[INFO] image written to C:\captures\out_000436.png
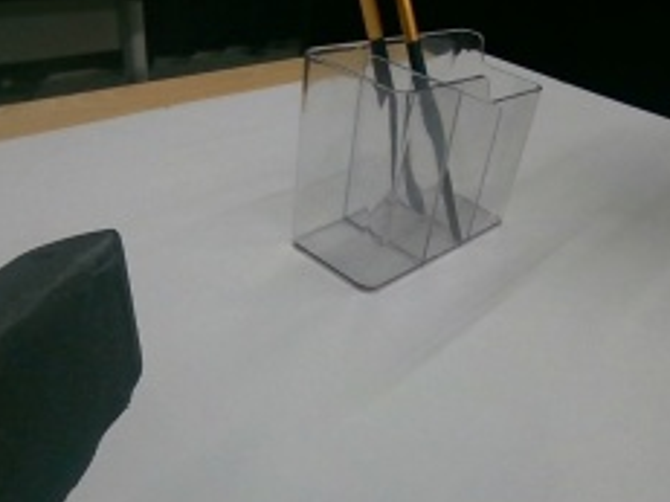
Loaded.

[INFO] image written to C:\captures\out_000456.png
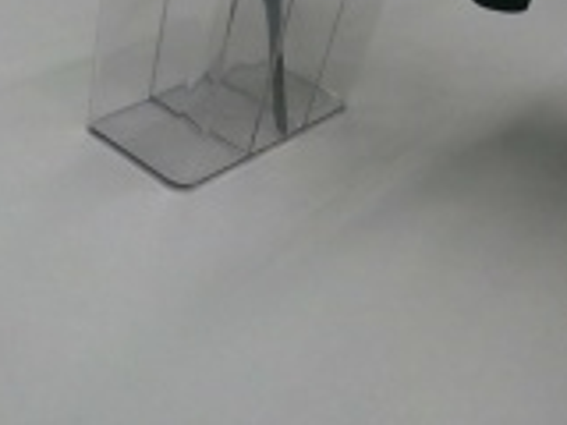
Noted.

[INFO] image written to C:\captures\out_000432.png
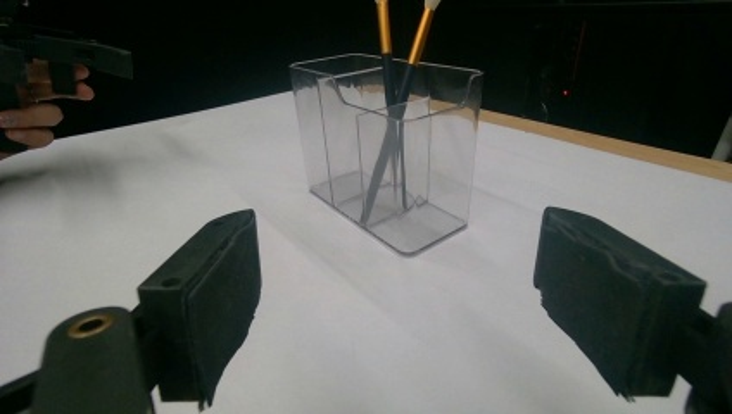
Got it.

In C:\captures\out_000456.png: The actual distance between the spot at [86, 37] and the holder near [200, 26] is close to 6 in.
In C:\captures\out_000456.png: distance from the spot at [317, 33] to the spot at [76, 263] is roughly 5 in
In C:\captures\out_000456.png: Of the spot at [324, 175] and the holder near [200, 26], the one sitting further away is the spot at [324, 175].
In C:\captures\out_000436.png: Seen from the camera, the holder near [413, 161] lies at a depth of 11 in.
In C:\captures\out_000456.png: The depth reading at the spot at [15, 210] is 11 in.
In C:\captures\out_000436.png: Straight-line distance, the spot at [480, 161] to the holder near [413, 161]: 2 in.
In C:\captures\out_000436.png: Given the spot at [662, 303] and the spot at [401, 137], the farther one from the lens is the spot at [662, 303].
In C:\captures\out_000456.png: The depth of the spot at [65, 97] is 13 in.
